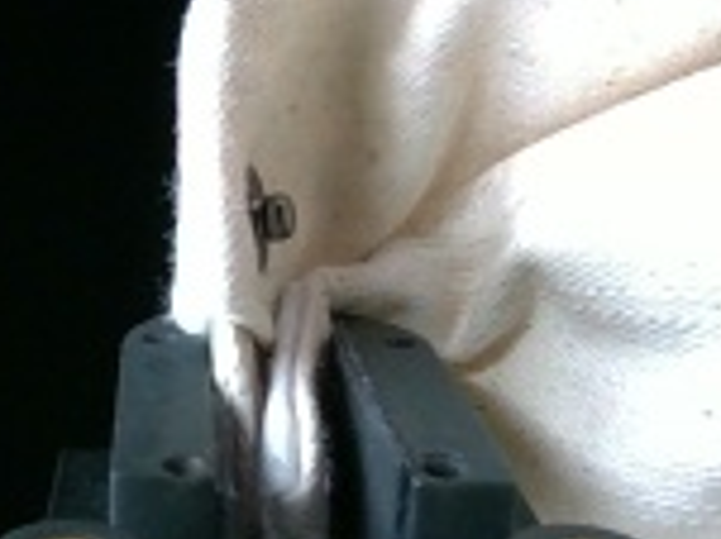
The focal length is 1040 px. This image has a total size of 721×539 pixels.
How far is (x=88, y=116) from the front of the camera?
46.43 inches

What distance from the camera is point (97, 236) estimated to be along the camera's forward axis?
1185mm

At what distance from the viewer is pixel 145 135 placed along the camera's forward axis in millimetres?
1214

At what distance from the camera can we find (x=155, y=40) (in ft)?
4.01

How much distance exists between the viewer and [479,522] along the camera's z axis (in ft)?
0.28

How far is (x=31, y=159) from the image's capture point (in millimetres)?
1146

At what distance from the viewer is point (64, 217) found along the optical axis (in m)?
1.17
